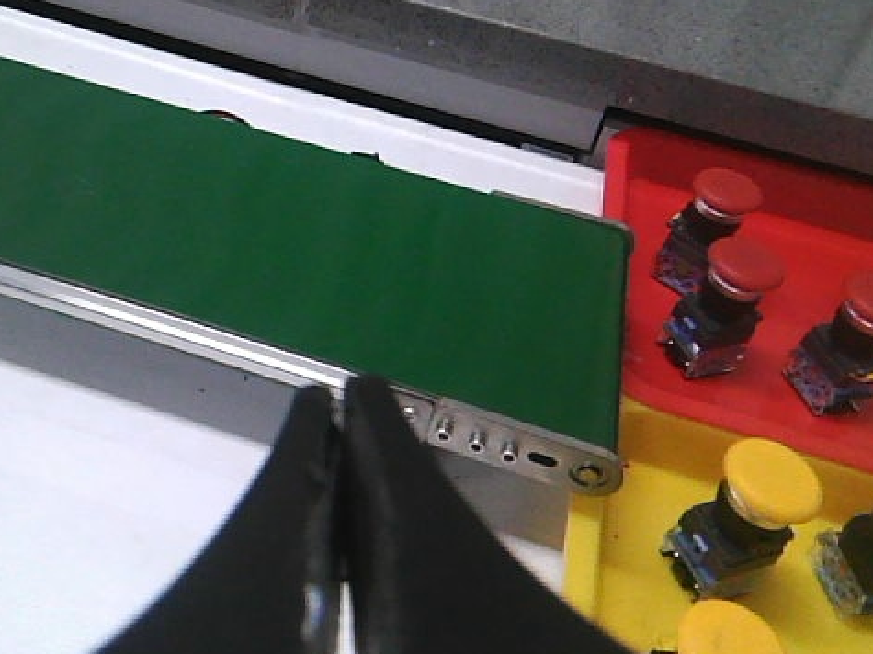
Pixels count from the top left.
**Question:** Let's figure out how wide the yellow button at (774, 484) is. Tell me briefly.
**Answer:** It's about 3.5 cm across.

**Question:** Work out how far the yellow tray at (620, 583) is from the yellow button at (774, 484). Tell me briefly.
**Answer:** I get 8.6 cm.

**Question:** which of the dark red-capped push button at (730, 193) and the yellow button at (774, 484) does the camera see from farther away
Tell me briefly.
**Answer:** The dark red-capped push button is deeper.

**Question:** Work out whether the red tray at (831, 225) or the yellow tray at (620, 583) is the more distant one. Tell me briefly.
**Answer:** The red tray lies farther out.

